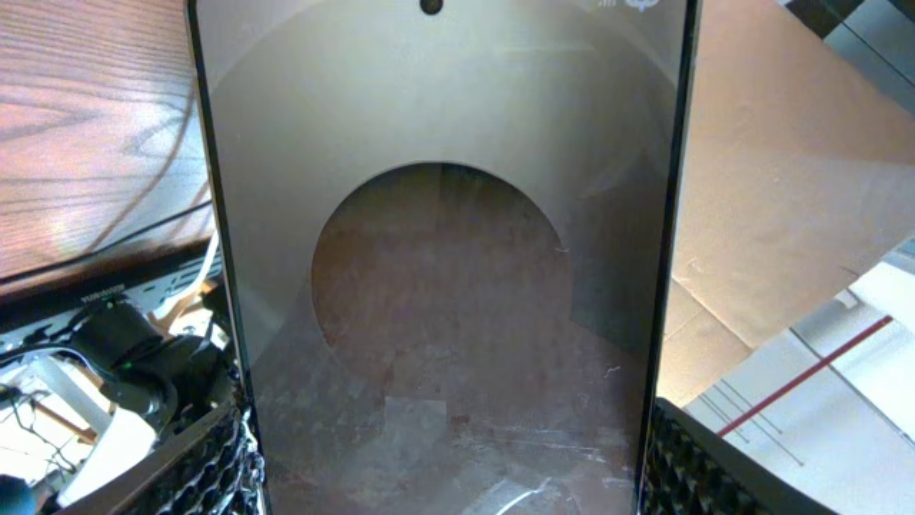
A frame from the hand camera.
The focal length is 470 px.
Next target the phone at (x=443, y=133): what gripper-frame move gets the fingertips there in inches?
left: 0.1 inches, up: 2.2 inches and forward: 0.3 inches

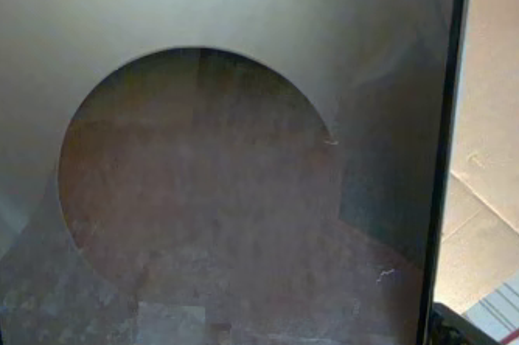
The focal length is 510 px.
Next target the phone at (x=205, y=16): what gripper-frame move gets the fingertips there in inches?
left: 0.1 inches, up: 2.2 inches and forward: 0.3 inches

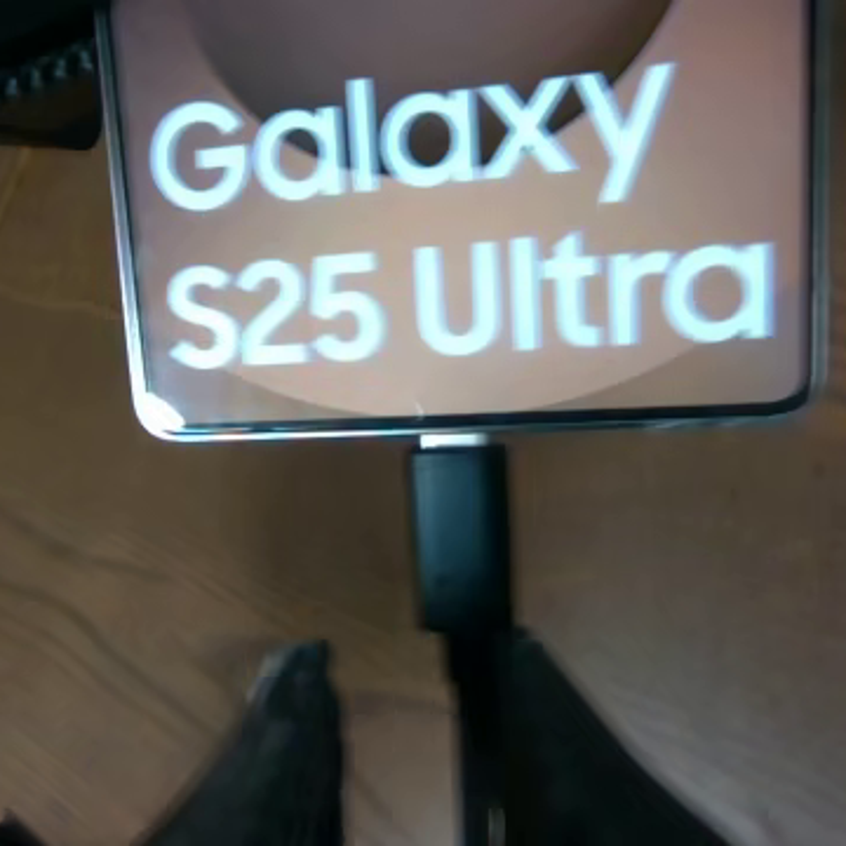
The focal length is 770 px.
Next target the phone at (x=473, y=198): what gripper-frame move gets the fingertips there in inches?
right: 0.4 inches, up: 2.3 inches and forward: 0.5 inches

